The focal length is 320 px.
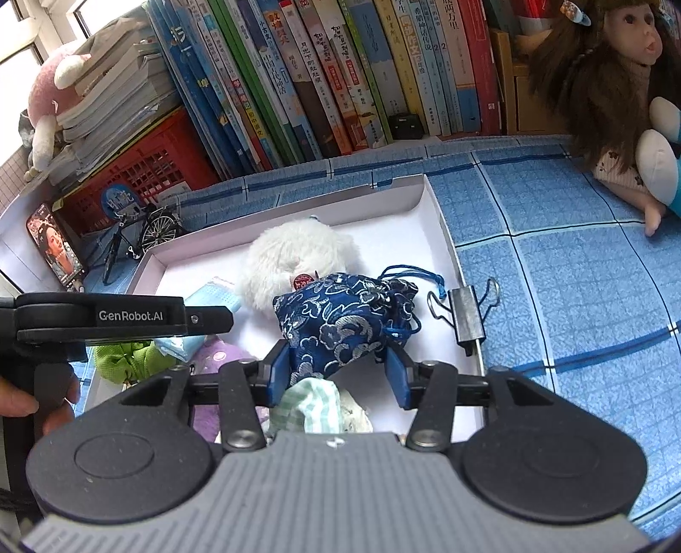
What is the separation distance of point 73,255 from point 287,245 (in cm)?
47.3

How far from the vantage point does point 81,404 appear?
241 millimetres

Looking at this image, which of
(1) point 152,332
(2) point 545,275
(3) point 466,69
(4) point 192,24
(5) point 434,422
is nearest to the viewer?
(5) point 434,422

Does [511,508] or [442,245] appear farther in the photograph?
[442,245]

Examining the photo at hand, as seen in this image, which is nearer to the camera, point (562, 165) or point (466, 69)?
point (562, 165)

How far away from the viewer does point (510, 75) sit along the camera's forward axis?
0.253 m

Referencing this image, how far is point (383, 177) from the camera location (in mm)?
319

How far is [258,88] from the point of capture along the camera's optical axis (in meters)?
0.321

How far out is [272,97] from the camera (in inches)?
13.08

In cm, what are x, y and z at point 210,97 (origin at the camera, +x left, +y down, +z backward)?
(14.8, -20.3, -30.9)

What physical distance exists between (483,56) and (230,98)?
0.943ft

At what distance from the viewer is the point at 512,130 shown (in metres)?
0.301

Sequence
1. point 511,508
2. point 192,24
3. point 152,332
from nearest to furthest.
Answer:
point 511,508 → point 152,332 → point 192,24

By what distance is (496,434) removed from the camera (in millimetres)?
53

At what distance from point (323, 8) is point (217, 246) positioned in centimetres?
28.3

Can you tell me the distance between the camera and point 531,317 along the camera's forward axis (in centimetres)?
17.0

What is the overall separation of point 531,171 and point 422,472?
30.2cm

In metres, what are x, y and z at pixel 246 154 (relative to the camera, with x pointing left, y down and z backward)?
(0.114, -0.147, -0.369)

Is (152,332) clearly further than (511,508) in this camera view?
Yes

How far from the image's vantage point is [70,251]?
41.5cm

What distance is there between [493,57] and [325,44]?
18.3 cm

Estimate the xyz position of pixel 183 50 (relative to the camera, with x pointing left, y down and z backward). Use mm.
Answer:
(173, -248, -260)

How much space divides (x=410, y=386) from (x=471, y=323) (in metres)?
0.074
